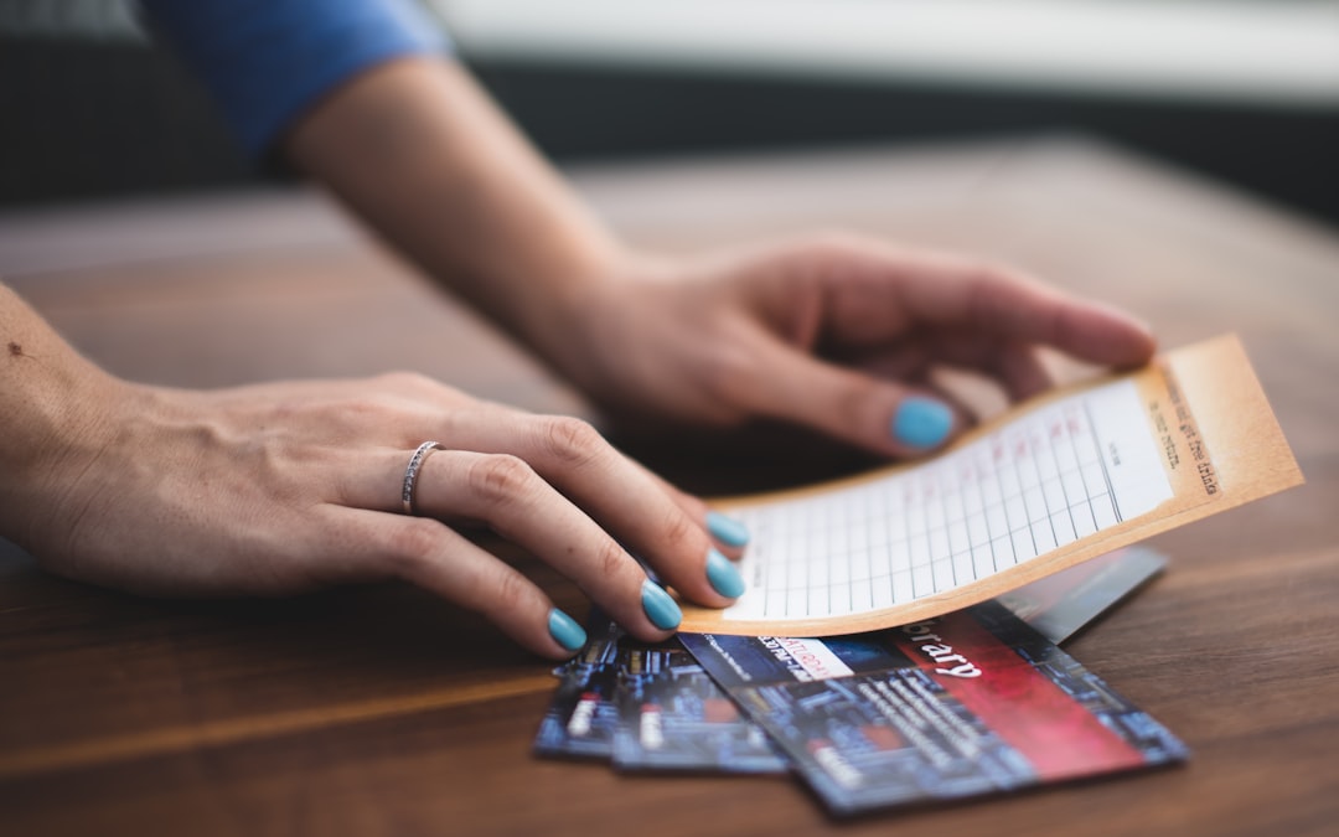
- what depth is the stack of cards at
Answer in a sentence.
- Relative to the camera, the stack of cards sits at a depth of 0.369 metres.
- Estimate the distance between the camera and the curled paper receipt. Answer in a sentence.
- In camera coordinates, the curled paper receipt has a depth of 0.423 metres.
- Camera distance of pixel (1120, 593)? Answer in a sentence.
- Judging by eye, pixel (1120, 593) is 0.422 metres from the camera.
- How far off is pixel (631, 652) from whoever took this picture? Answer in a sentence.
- Pixel (631, 652) lies at roughly 0.390 metres from the camera.
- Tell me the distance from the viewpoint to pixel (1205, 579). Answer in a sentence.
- The range from the camera to pixel (1205, 579) is 0.434 metres.
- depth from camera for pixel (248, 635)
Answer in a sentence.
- The distance from the camera to pixel (248, 635) is 0.394 metres.
